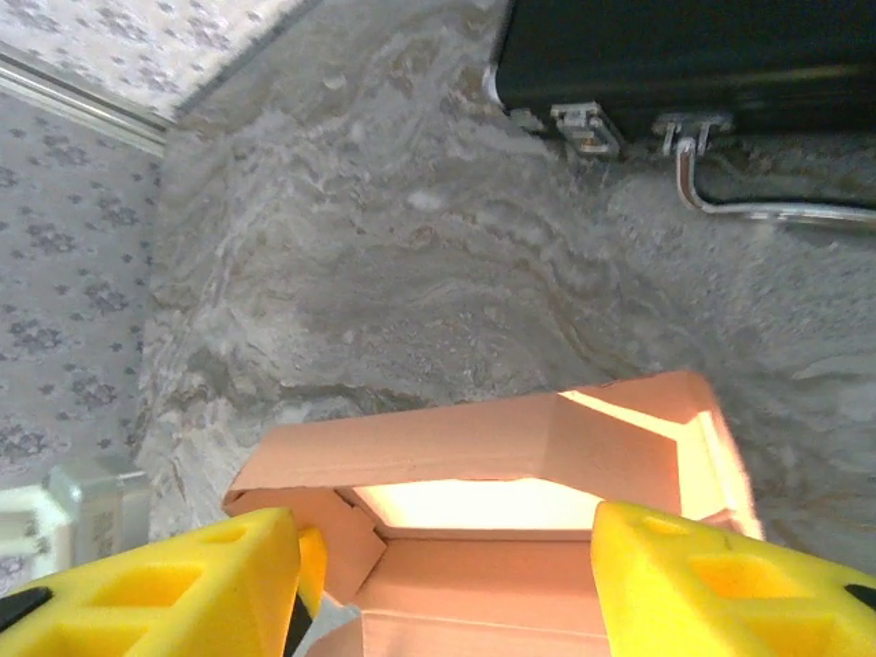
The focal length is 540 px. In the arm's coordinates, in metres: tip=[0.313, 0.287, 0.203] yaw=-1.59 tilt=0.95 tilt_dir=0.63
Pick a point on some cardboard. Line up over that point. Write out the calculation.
Cardboard: at (646, 441)
Going straight down, the gripper lands at: (665, 499)
Gap right in the picture ≈ -0.003 m
Gap up in the picture ≈ 0.019 m
Picture right, in the arm's axes = (cos(yaw), sin(yaw)) = (cos(-1.59), sin(-1.59)) = (-0.019, -1.000)
Picture up, in the arm's axes = (-sin(yaw), cos(yaw)) = (1.000, -0.019)
Move = gap right × picture right + gap up × picture up = -0.003 × (-0.019, -1.000) + 0.019 × (1.000, -0.019) = (0.019, 0.003) m
Goal = tip + move = (0.313, 0.287) + (0.019, 0.003) = (0.332, 0.290) m
Distance to move = √(0.019² + 0.003²) = 0.019 m
Already lined up (within 0.02 m)? 0.019 < 0.02, so yes
